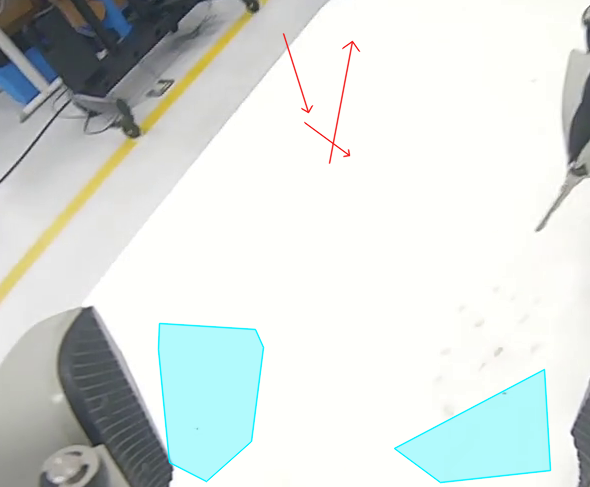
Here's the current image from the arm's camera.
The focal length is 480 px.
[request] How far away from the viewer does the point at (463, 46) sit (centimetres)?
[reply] By my estimate, the point at (463, 46) is 52.7 cm from the camera.
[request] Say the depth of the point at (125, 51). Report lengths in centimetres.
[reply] The distance from the camera to the point at (125, 51) is 250.9 cm.
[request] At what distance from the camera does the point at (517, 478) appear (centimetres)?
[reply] The distance from the camera to the point at (517, 478) comes out to 23.6 cm.
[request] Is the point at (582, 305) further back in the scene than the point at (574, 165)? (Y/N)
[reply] Y
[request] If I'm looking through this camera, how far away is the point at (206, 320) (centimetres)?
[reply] The z-distance from the camera to the point at (206, 320) is 40.0 cm.
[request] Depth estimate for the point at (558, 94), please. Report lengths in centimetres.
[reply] The depth of the point at (558, 94) is 42.7 cm.
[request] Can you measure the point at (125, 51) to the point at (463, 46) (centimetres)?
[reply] The estimated distance from the point at (463, 46) to the point at (125, 51) is 230.3 cm.
